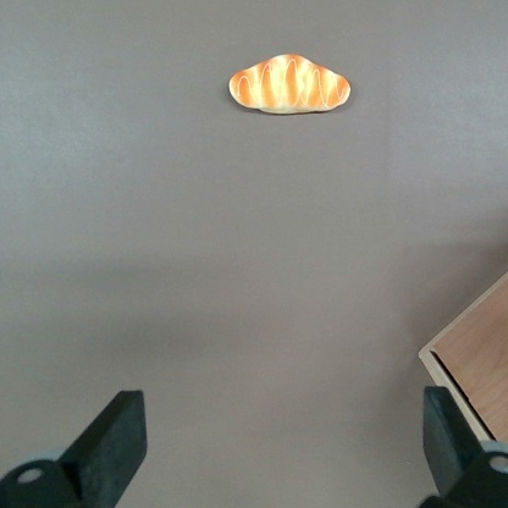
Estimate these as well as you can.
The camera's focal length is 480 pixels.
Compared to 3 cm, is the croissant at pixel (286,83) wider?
yes
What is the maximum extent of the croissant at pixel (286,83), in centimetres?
13.0 cm
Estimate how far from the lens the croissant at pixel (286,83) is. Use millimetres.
517 mm
